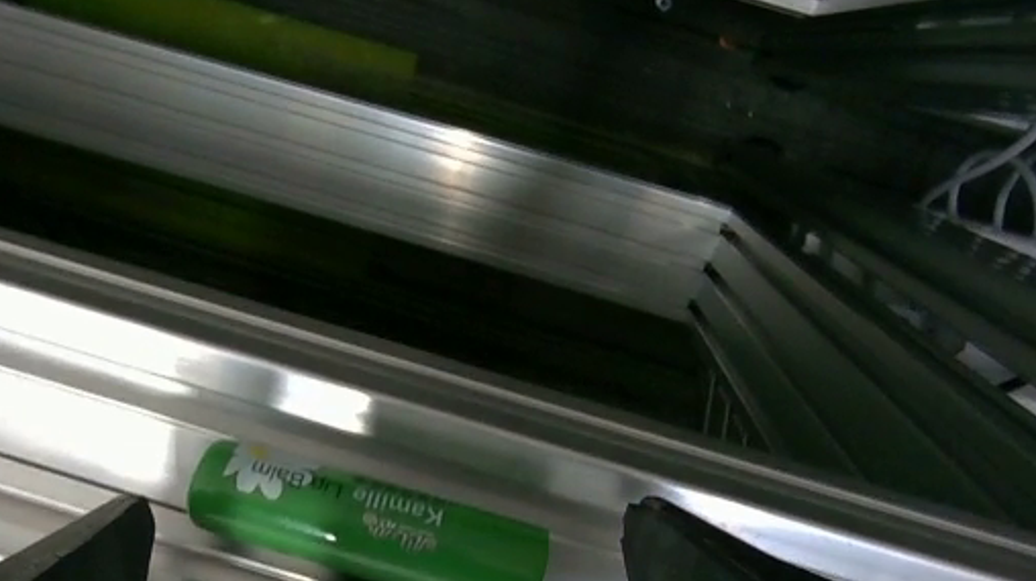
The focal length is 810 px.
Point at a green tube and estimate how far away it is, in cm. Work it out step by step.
Position in the image: (370, 529)
Edge pixels: (190, 481), (544, 580)
Apparent size = sqrt((544 - 190)**2 + (580 - 481)**2) = 368 px
Real size ~ 6.8 cm
Distance = focal length * real size / apparent size = 810 * 6.8 / 368 = 15.0 cm
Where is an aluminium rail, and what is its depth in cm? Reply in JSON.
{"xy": [590, 431], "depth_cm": 16.0}
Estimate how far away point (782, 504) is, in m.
0.155
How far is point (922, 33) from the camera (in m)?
0.414
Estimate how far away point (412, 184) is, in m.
0.607
